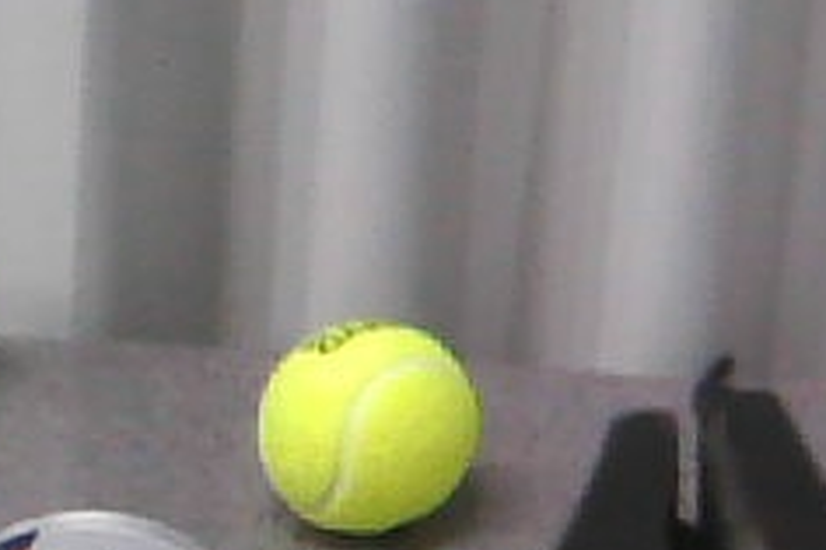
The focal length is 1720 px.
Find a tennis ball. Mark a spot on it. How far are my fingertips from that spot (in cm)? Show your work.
Where the fingertips would meet: at (711, 531), depth ~ 11.7 cm
Tennis ball: at (372, 422), depth ~ 52.9 cm
Forward = object depth - fingertip depth = 52.9 - 11.7 = 41.2 cm
Right of the fingertips ~ -9.3 cm
Down from the fingertips ~ 8.0 cm
Straight-line distance = sqrt(forward**2 + right**2 + down**2) = sqrt(41.2**2 + (-9.3)**2 + 8.0**2) = 43.0 cm
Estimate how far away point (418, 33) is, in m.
0.696
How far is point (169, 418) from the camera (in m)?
0.628
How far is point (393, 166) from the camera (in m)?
0.707
